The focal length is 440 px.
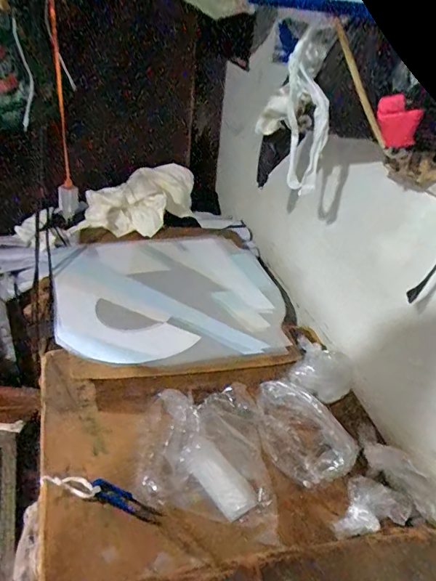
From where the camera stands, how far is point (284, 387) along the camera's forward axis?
2.567 ft

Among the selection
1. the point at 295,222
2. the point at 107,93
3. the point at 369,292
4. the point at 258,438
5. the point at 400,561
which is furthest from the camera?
the point at 295,222

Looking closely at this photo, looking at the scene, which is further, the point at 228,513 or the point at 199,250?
the point at 199,250

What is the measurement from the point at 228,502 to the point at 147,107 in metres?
0.97

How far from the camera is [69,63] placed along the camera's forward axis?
0.80 meters

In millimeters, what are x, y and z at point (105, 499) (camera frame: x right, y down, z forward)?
(-171, 319, 673)

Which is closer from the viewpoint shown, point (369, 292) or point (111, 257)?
point (369, 292)

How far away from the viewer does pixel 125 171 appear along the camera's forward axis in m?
1.35

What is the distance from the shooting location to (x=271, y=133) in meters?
0.80

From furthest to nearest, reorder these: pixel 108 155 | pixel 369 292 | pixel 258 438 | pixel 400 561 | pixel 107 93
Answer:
pixel 108 155
pixel 107 93
pixel 369 292
pixel 258 438
pixel 400 561

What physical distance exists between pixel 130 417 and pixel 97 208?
0.71m

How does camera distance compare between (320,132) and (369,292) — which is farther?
(369,292)

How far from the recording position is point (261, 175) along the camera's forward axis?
91.2 centimetres

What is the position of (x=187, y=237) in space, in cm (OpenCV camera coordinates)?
(-8.8, -15.0, 125.6)

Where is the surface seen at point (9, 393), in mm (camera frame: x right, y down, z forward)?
(-531, 261, 1121)

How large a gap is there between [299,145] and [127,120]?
60.8 centimetres

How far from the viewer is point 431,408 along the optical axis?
2.420 ft

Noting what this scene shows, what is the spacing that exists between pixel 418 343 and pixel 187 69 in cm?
96.5

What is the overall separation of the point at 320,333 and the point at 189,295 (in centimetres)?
33.1

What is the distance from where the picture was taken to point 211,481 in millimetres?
679

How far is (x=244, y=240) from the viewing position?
1.38 metres

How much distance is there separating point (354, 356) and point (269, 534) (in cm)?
38.7

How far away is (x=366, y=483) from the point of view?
28.41 inches
